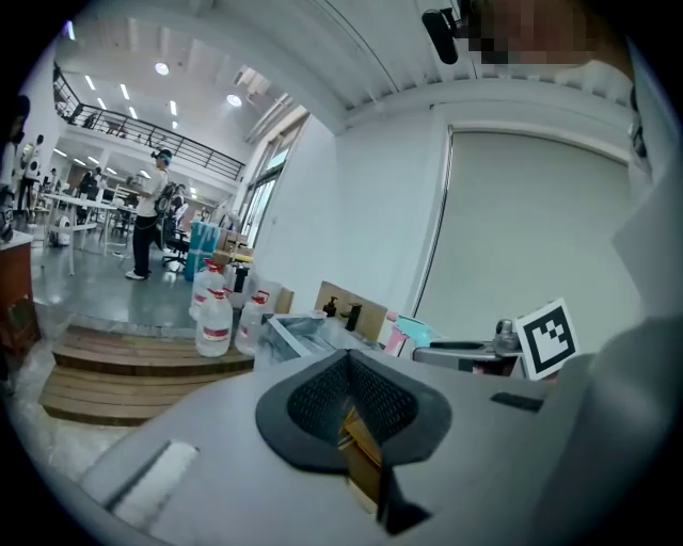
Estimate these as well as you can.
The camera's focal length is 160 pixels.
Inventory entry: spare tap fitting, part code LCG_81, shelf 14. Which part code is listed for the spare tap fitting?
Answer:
LCG_81
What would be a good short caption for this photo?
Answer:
Gripper's view of a bright workshop
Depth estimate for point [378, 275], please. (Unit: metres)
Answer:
I'd estimate 1.04 metres.
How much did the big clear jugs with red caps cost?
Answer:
Can't tell from the photo
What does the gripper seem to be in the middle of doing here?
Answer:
Possibly working near a sink
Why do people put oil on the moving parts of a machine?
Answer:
Oil reduces friction, so the parts wear less and run cooler.
